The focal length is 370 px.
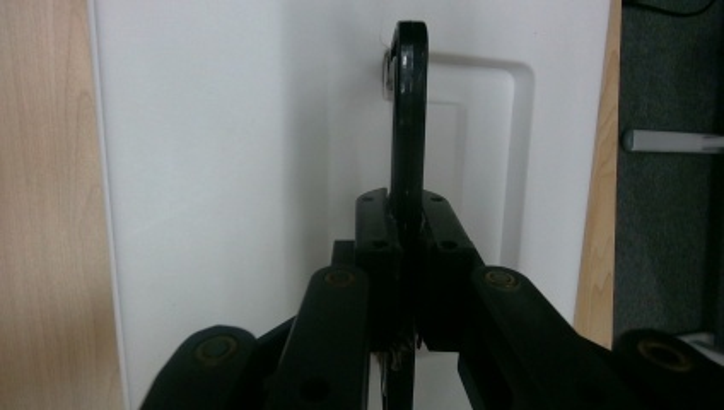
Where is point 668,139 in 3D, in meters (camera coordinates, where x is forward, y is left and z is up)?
(1.231, -1.026, 0.218)

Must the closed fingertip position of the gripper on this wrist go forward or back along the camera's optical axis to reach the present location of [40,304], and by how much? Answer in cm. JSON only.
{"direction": "forward", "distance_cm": 12.6}

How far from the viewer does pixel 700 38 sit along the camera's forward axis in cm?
127.2

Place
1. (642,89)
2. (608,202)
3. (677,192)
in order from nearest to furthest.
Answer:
(608,202) < (642,89) < (677,192)

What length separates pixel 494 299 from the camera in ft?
0.221

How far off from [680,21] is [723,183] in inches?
24.16

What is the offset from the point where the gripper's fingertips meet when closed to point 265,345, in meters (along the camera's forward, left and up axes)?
(-0.046, 0.026, -0.019)

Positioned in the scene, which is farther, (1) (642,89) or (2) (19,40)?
(1) (642,89)

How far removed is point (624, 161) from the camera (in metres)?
1.216

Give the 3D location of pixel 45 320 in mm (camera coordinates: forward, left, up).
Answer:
(240, 206, -75)

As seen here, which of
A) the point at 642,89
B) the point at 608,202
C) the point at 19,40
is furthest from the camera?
the point at 642,89

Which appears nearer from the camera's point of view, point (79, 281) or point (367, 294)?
point (367, 294)

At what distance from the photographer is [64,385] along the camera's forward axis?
0.808 ft

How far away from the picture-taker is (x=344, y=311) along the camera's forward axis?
0.064m

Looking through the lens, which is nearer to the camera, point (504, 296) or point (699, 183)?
point (504, 296)

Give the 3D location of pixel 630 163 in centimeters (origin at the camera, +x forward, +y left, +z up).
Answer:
(122.8, -89.8, 13.8)

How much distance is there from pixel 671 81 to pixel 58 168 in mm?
1653

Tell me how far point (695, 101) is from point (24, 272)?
1.793 m

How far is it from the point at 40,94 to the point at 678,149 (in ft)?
5.357

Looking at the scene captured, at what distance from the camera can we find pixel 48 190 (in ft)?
0.769

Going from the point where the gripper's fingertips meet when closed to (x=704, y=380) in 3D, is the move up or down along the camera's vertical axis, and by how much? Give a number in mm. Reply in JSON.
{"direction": "down", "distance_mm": 19}

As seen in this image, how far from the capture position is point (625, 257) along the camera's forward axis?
1.261m

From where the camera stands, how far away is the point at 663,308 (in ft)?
4.409

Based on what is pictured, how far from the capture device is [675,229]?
1326 mm

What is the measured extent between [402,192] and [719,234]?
1872 millimetres

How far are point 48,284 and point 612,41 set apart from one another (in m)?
0.527

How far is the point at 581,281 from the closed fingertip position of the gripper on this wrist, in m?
0.369
